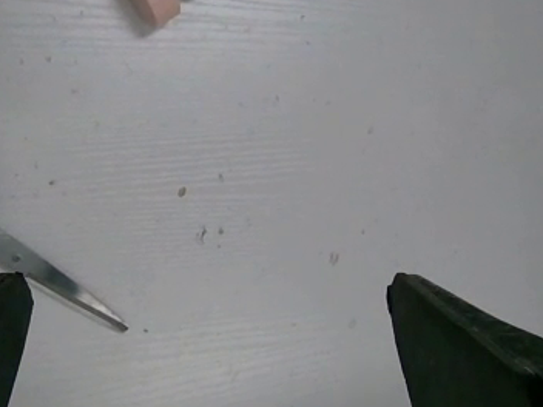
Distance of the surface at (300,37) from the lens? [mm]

362 millimetres

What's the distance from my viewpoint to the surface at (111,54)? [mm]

314 millimetres

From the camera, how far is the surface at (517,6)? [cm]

43.3 centimetres

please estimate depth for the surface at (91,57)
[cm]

31.0 centimetres

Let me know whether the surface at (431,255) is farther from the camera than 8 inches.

yep

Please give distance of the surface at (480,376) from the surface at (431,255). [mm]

325 millimetres

